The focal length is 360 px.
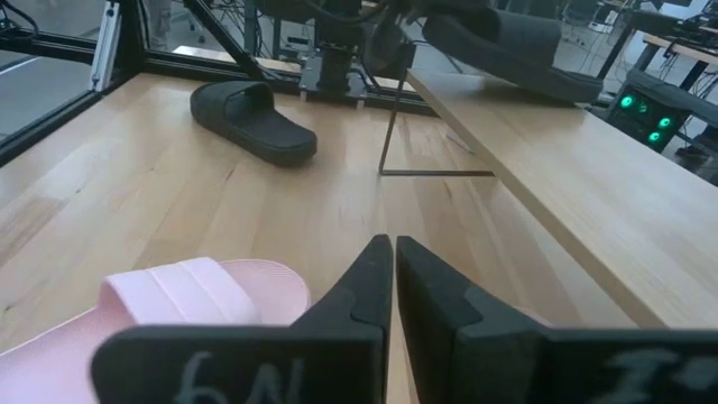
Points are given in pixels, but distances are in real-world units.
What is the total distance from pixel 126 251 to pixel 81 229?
56 mm

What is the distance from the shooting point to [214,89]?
1.774 feet

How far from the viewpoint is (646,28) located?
123.31 inches

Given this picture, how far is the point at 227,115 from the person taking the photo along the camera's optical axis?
51.4cm

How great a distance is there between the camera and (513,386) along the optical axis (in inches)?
1.72

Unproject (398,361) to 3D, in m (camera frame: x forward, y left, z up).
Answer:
(0.295, -0.034, -0.129)

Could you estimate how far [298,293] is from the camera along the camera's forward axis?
29.7cm

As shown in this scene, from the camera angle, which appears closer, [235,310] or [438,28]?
[235,310]

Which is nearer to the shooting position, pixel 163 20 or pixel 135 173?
pixel 135 173

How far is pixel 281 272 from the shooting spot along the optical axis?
1.026 ft

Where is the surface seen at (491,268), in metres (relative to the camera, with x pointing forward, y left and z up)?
(0.401, -0.149, -0.073)

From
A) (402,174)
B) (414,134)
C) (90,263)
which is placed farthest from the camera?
(414,134)

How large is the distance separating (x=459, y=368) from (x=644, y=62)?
4141 mm

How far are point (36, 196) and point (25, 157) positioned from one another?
0.084 meters

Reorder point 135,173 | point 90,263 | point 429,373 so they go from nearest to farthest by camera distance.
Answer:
1. point 429,373
2. point 90,263
3. point 135,173

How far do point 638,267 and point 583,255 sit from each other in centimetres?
2.8

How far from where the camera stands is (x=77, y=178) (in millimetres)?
406

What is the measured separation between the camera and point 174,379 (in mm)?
37

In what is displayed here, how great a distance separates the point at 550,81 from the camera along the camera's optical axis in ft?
1.285

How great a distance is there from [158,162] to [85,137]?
0.365 ft

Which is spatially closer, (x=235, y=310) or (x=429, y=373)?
(x=429, y=373)

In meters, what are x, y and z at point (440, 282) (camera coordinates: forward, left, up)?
(0.076, -0.017, -0.017)

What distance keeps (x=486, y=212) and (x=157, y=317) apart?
1.307 feet
